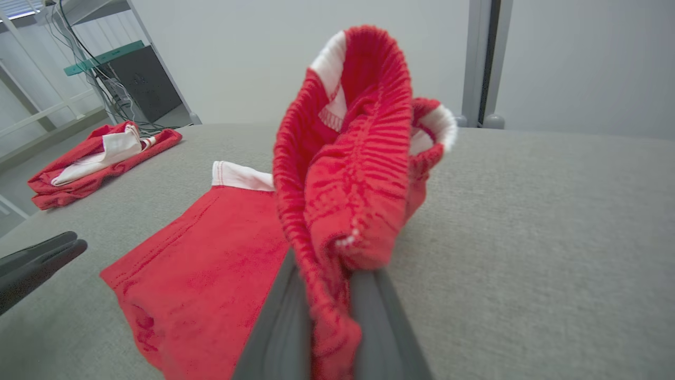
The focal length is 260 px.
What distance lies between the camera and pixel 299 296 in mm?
64

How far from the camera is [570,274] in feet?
0.470

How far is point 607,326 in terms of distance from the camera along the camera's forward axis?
120mm

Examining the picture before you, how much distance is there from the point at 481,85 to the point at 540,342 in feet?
1.733

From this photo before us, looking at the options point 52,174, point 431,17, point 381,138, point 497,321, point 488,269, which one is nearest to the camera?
point 381,138

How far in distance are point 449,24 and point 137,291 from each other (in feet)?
1.959

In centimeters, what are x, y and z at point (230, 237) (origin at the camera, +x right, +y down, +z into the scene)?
(-8.7, 4.2, 21.2)

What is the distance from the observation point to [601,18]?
37.4 cm

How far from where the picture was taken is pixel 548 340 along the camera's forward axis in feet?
0.400

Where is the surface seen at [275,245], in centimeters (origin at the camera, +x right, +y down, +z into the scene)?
(-4.6, 4.3, 19.2)

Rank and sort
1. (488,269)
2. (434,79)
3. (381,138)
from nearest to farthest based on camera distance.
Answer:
1. (381,138)
2. (488,269)
3. (434,79)

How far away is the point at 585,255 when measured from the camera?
15.0cm

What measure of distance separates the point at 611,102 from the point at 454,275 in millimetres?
537

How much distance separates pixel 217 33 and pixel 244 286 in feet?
2.622

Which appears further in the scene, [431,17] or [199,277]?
[431,17]

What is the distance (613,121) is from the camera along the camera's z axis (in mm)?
445

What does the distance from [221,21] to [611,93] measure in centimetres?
88.8

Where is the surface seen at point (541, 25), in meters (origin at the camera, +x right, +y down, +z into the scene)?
(0.348, -0.273, 0.416)

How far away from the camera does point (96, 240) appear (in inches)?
10.59

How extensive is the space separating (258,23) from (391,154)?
2.390ft

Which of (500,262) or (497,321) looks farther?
(500,262)

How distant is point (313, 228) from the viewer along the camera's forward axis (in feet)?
0.235

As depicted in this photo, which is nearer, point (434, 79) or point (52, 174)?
point (52, 174)
